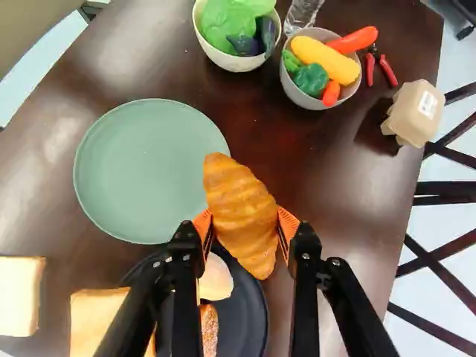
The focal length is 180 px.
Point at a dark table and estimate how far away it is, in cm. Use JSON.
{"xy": [297, 146], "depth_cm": 38.0}
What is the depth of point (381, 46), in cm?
46.7
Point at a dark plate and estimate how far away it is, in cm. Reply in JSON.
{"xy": [249, 320], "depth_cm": 30.3}
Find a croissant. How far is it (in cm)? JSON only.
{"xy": [240, 215], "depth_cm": 15.7}
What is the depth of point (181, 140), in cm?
34.9
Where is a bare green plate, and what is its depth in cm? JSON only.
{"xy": [141, 170], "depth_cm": 32.3}
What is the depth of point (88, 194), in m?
0.29
